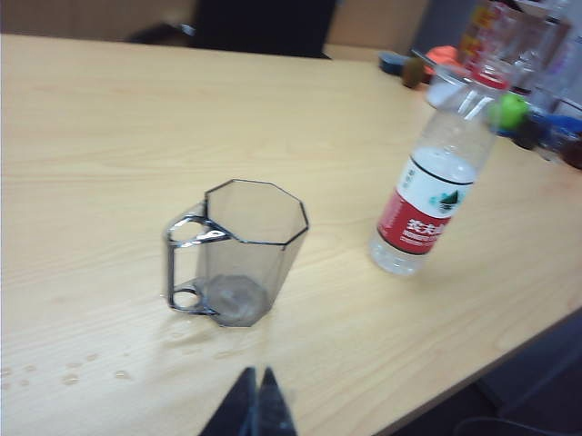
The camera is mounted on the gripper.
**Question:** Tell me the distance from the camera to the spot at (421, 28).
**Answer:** Approx. 2127 millimeters

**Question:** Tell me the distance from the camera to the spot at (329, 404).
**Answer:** Approx. 315 millimeters

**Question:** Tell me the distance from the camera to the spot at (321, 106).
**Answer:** Approx. 819 millimeters

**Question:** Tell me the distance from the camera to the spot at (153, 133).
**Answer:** Approx. 575 millimeters

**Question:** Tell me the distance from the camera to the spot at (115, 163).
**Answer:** Approx. 495 millimeters

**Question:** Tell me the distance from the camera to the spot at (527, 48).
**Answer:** Approx. 963 millimeters

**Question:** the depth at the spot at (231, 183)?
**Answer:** Approx. 331 millimeters

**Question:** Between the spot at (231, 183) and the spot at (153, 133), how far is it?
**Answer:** Approx. 299 millimeters

